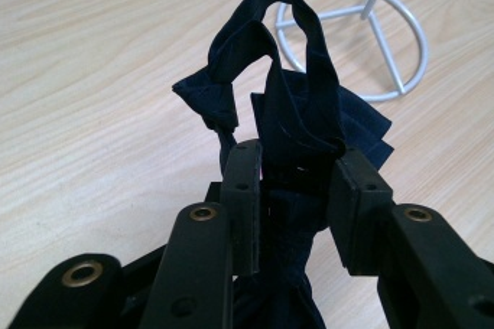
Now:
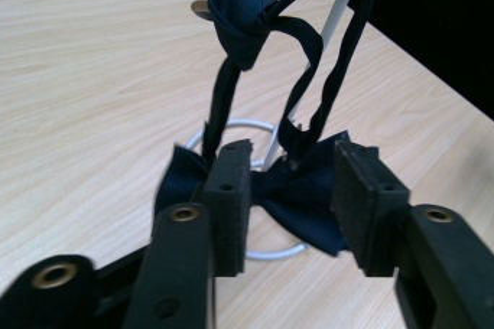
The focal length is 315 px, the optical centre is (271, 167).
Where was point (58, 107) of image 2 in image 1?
out of view
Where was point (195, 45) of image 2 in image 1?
out of view
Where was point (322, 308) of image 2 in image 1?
[412, 147]
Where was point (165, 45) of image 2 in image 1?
out of view
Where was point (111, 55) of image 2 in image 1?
out of view
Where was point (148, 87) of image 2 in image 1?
out of view
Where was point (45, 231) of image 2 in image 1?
[172, 60]
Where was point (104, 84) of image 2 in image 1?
out of view
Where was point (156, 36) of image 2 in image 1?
out of view
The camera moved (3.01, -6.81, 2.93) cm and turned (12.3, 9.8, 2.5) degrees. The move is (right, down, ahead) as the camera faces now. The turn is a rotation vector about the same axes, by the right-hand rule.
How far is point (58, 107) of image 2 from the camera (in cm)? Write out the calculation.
Match in image 1: out of view, so can't triangulate
Depth: about 25.8 cm
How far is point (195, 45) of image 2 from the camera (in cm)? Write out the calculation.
Match in image 1: out of view, so can't triangulate
Depth: about 35.6 cm
